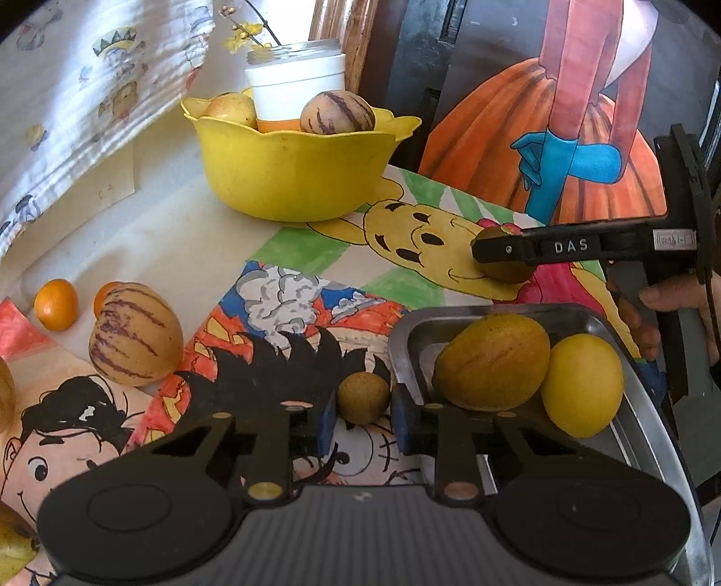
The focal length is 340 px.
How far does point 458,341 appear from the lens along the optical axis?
0.173m

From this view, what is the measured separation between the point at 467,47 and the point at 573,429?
1.996 feet

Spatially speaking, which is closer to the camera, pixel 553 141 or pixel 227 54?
pixel 227 54

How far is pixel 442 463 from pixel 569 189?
0.705 metres

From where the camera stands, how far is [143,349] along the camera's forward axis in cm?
12.9

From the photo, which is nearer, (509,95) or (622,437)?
(622,437)

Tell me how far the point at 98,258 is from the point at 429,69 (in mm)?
585

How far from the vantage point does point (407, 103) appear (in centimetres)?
53.3

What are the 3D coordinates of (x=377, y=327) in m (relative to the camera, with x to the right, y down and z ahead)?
(0.009, 0.010, 0.219)

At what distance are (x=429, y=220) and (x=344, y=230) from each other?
10.4cm

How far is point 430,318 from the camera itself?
0.217 metres

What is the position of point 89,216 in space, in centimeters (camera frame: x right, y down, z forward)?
(-22.8, -8.0, 20.0)

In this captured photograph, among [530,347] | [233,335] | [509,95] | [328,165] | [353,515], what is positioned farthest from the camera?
[509,95]

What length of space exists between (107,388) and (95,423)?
0.022 m

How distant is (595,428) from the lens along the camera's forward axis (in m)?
0.153

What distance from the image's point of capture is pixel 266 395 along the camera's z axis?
0.545 ft

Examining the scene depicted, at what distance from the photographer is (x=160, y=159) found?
0.262 m

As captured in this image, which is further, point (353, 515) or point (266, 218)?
point (266, 218)

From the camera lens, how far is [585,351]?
0.516 feet

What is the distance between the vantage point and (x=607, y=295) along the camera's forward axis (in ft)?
1.102

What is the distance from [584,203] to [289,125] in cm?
64.1

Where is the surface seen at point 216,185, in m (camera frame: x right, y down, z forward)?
(-0.126, -0.110, 0.253)

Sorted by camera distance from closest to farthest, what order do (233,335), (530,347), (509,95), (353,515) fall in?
(353,515) < (530,347) < (233,335) < (509,95)
